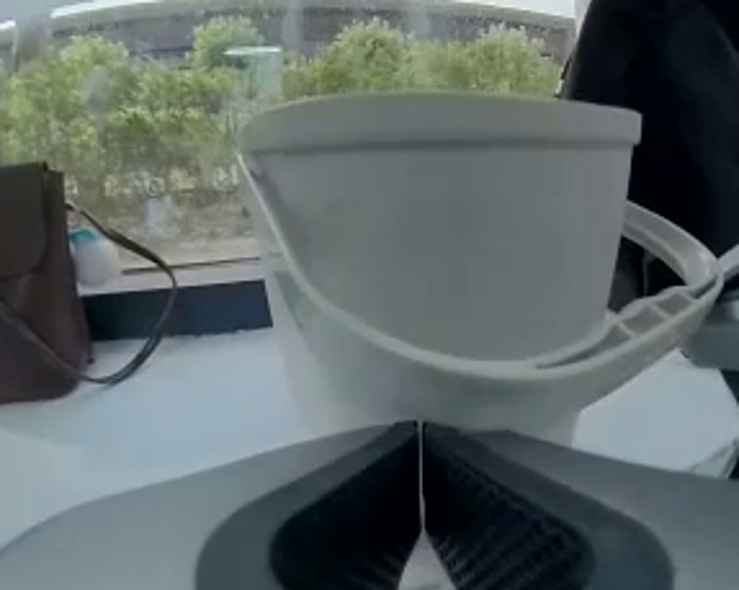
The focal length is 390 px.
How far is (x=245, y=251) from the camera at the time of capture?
0.441 meters

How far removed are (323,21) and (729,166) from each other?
0.472m

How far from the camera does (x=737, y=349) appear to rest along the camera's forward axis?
0.109 m

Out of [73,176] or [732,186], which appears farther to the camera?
[73,176]

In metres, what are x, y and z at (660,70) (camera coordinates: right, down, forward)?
(0.267, -0.200, 0.261)

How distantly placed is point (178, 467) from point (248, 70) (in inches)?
15.39

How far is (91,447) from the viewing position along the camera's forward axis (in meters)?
0.237

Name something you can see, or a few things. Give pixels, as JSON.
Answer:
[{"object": "container", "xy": [446, 238]}]

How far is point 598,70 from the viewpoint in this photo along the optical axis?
0.871 feet

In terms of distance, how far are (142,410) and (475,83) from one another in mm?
493

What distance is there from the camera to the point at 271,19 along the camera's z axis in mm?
364

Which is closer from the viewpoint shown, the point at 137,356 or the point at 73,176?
the point at 137,356

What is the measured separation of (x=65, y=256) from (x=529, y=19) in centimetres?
58.0

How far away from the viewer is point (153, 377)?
1.023 feet

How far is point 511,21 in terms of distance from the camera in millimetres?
404

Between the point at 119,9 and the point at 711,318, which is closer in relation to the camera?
the point at 711,318

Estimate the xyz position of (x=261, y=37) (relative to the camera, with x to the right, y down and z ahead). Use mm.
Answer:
(-128, -283, 372)

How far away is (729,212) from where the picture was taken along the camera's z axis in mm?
292
